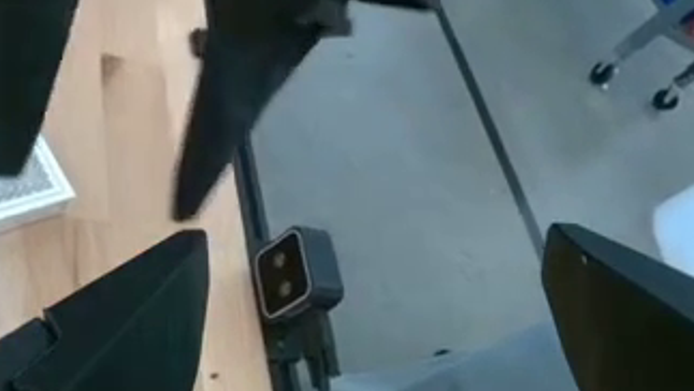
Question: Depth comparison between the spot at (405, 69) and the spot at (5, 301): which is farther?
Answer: the spot at (405, 69)

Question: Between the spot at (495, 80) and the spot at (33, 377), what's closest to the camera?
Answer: the spot at (33, 377)

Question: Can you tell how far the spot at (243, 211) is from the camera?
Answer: 458 mm

